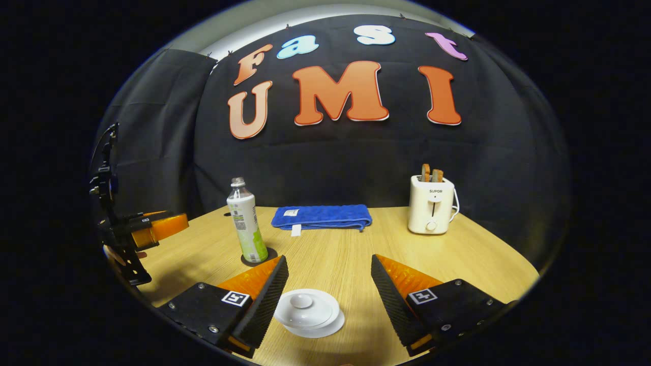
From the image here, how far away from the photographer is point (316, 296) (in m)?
0.160

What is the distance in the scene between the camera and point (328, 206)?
25.83 inches

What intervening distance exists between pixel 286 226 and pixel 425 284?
0.512 metres

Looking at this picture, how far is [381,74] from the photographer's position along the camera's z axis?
1.536 ft

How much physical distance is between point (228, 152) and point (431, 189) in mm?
902

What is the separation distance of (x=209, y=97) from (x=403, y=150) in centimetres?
113.2

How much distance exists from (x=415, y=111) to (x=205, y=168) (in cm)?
113.4

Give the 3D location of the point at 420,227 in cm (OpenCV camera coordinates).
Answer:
(26.3, 12.8, 39.0)

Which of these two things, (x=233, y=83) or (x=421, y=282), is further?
(x=233, y=83)

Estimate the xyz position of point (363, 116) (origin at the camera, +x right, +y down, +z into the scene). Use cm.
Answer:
(14.2, -30.5, 55.1)

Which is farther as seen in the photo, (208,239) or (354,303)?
(208,239)

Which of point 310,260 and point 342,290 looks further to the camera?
point 310,260

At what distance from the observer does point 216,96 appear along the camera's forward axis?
0.651m

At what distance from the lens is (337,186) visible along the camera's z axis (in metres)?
0.669

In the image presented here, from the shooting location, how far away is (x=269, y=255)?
0.351 meters

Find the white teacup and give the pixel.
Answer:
(309, 317)

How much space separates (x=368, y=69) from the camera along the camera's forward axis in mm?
472

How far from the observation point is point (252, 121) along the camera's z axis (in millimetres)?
653
